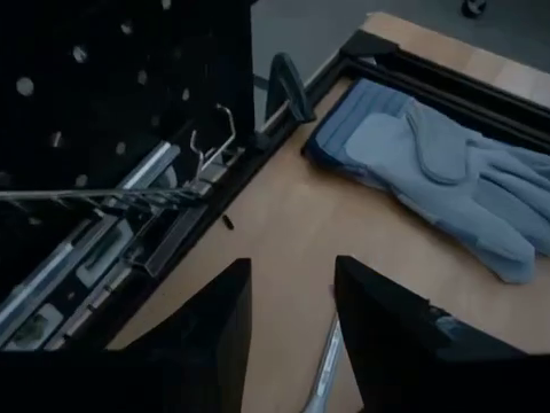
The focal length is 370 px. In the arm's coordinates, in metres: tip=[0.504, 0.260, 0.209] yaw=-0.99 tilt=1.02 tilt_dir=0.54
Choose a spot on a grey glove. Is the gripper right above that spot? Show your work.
Grey glove: at (462, 172)
Going straight down, the gripper lands at: (252, 407)
Error right in the image ≈ 0.198 m
Error up in the image ≈ 0.198 m
Image right, in the arm's axes = (cos(yaw), sin(yaw)) = (cos(-0.99), sin(-0.99)) = (0.549, -0.836)
Image up, in the arm's axes = (-sin(yaw), cos(yaw)) = (0.836, 0.549)
Move = error right × image right + error up × image up = 0.198 × (0.549, -0.836) + 0.198 × (0.836, 0.549) = (0.274, -0.057) m
Goal = tip + move = (0.504, 0.260) + (0.274, -0.057) = (0.778, 0.203) m
Length of the move = √(0.274² + (-0.057)²) = 0.280 m
Lined up (within 0.02 m)? 0.280 ≥ 0.02, so no
